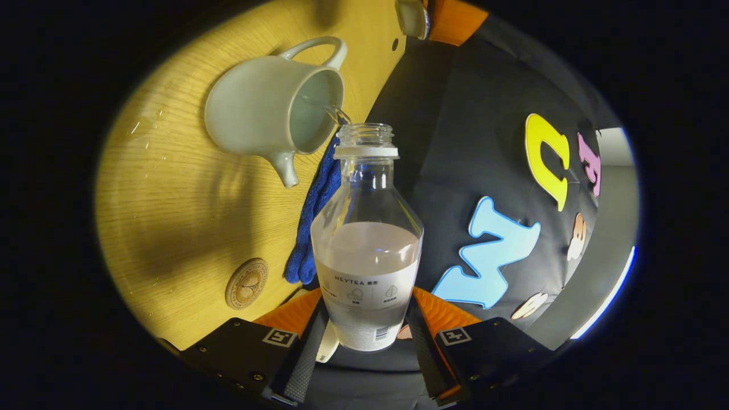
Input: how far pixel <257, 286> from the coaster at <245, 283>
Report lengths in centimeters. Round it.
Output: About 4 cm, straight-line.
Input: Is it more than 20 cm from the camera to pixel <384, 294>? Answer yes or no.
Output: no
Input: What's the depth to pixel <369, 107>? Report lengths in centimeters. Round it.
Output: Close to 39 cm.
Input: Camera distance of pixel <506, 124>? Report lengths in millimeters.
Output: I'd say 351 mm.
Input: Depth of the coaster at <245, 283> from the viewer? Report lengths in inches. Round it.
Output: That's 8 in.
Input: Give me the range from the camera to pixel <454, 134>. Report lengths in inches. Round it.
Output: Around 15 in.
